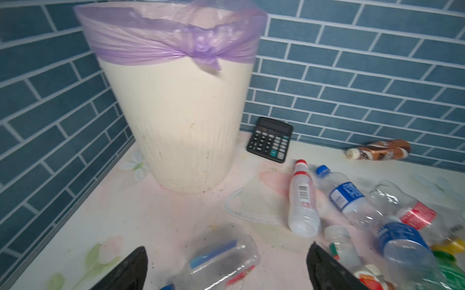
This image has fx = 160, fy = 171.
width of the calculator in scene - 0.119 m
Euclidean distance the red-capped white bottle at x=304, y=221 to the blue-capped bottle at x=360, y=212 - 0.138 m
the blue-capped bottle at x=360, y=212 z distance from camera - 0.339 m
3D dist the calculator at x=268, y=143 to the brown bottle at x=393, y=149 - 0.370 m
